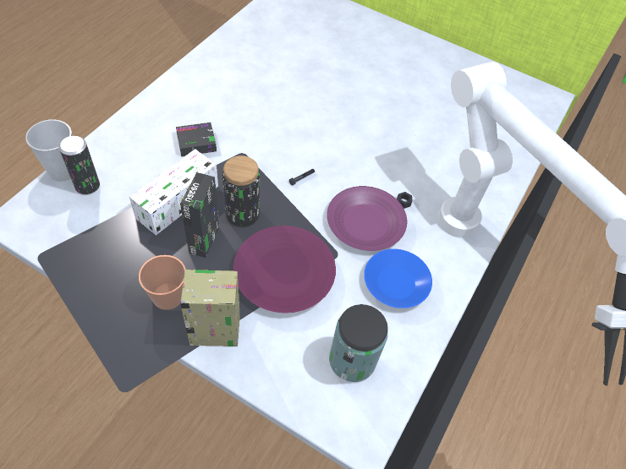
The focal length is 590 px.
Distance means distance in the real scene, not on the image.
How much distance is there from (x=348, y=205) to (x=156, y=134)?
1.612 ft

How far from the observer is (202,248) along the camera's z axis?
1187mm

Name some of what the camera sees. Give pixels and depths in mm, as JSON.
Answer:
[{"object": "box", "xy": [169, 192], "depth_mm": 1211}, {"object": "plate", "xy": [366, 218], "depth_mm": 1302}, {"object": "cup", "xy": [49, 139], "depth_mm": 1284}]

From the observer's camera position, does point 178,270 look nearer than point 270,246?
Yes

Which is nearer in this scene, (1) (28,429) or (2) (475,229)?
(2) (475,229)

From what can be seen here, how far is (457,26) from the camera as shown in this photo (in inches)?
64.96

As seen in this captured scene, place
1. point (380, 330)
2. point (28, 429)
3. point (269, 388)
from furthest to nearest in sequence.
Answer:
point (28, 429), point (269, 388), point (380, 330)

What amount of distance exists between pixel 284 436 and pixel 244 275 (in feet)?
2.858

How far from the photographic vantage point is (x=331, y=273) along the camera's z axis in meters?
1.192

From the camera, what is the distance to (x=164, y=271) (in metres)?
1.144

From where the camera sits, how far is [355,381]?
107.9 centimetres

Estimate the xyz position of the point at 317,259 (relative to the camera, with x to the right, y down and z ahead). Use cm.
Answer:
(1.0, 5.1, 122.2)

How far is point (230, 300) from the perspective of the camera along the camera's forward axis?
3.204ft

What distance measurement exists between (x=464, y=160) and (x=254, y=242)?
0.455 metres

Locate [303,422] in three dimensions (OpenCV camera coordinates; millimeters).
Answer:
(-17, 331, 1037)

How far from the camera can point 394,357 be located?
3.679ft

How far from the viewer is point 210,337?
1075 mm

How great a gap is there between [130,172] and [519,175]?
913 mm
